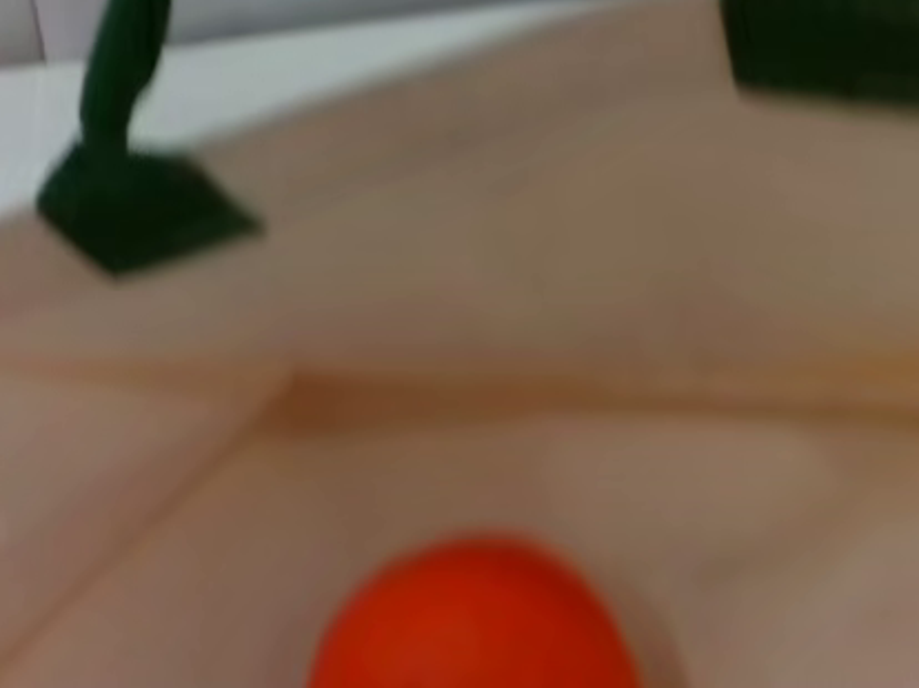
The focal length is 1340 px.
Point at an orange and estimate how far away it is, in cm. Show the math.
Location: (476, 658)
Edge pixels: (320, 644), (627, 644)
Apparent size = 627 - 320 = 307 px
Physical size ~ 7.7 cm
Depth = focal length * physical size / apparent size = 1340 * 7.7 / 307 = 33.6 cm
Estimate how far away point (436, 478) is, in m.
0.455
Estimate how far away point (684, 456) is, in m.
0.452
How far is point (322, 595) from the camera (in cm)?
41.7
